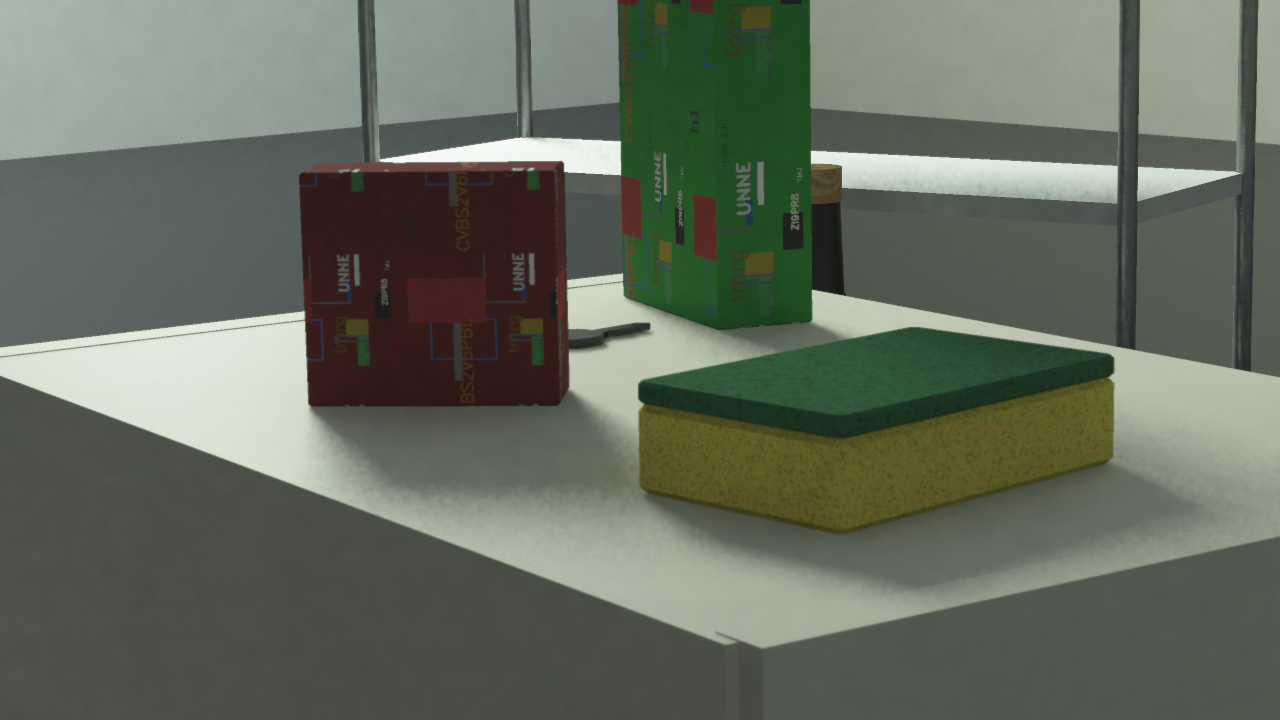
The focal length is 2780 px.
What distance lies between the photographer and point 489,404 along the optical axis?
86.5 cm

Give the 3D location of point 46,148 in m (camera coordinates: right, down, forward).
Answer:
(-0.958, -0.342, 4.489)

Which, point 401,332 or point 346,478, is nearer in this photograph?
point 346,478

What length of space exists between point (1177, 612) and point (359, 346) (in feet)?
0.988

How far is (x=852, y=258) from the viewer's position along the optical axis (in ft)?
10.440

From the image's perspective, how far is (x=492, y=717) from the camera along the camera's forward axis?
0.686 metres

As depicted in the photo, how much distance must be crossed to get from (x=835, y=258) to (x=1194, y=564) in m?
0.737

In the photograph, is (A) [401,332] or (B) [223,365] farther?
(B) [223,365]

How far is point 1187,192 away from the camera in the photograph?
56.92 inches

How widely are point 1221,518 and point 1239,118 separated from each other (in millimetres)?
836

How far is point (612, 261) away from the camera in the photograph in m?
3.195

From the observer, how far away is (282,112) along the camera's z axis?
477.9 centimetres

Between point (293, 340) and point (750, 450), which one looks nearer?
point (750, 450)

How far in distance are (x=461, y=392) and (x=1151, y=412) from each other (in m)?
0.211

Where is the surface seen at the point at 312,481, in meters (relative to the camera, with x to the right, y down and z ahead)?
(-0.090, 0.033, 0.765)

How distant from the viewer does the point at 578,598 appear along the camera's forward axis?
0.646m

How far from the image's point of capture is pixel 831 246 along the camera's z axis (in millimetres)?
1393

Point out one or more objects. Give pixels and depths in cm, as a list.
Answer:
- box [435,283]: 85.9 cm
- key [600,334]: 97.2 cm
